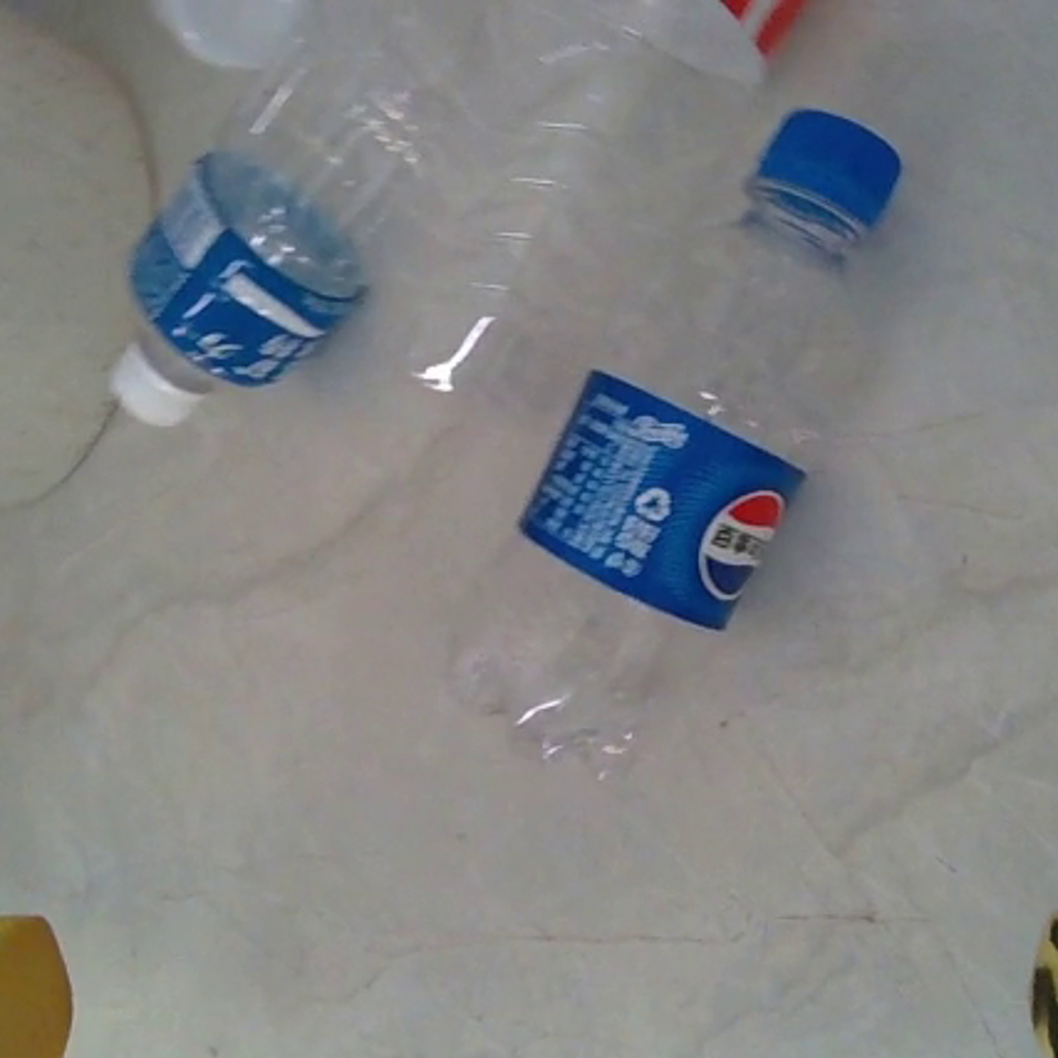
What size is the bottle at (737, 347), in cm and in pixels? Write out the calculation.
True span ≈ 18.3 cm
Opposite edges: (527, 743), (857, 124)
Span in pixels = sqrt((857 - 527)^2 + (743 - 124)^2) = 701 px
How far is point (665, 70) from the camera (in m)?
0.275
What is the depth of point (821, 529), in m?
0.245
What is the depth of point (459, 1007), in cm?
30.6
